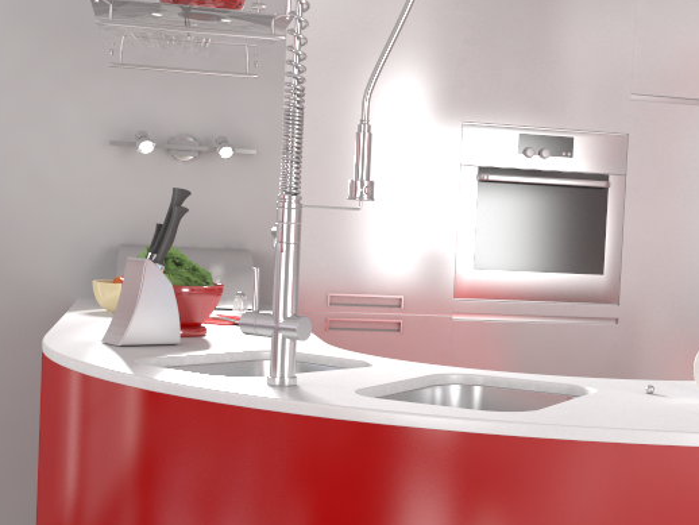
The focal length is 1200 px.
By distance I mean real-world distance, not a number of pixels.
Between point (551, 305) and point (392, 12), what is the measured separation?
3.69 ft

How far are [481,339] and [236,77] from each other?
118 centimetres

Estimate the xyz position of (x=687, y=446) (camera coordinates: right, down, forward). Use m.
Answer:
(0.48, 0.26, 1.65)

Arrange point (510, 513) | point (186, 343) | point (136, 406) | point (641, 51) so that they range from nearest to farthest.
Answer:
point (510, 513)
point (136, 406)
point (186, 343)
point (641, 51)

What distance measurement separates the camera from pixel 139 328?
2483 millimetres

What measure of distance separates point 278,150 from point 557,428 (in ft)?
7.83

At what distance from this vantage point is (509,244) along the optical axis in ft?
13.3

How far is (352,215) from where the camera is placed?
3968mm

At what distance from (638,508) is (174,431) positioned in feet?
2.48

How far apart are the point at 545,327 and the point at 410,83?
3.12ft

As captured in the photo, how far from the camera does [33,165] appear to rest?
381 centimetres

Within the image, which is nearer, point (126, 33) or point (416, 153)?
point (126, 33)

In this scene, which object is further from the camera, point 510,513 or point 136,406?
point 136,406

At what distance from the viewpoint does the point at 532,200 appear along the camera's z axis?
13.3ft

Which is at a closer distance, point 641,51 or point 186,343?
point 186,343

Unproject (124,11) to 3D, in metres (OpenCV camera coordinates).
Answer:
(-0.52, -0.59, 2.89)

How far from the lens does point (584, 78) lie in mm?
4076

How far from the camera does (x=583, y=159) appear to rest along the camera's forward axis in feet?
13.4

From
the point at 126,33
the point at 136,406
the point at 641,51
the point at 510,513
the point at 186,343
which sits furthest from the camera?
the point at 641,51

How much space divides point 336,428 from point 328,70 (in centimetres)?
233

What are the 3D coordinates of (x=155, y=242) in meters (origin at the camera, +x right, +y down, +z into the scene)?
(-0.40, -0.04, 2.54)

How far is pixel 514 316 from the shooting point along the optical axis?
4.08 m

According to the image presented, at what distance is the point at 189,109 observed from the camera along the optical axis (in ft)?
12.7
